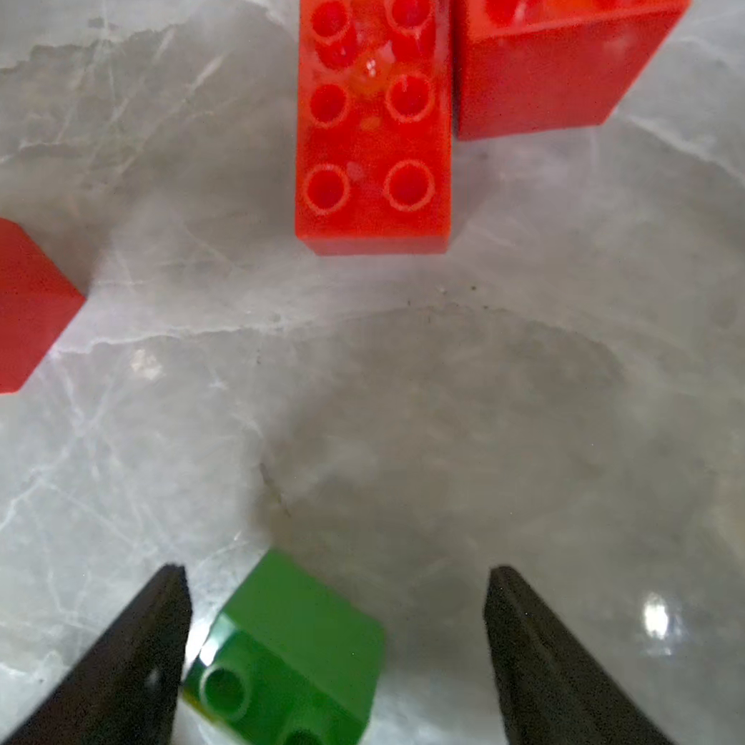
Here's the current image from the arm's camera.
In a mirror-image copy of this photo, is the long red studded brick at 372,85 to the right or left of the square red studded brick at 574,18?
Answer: right
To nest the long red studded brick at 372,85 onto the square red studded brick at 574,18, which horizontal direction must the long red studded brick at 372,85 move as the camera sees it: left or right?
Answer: right
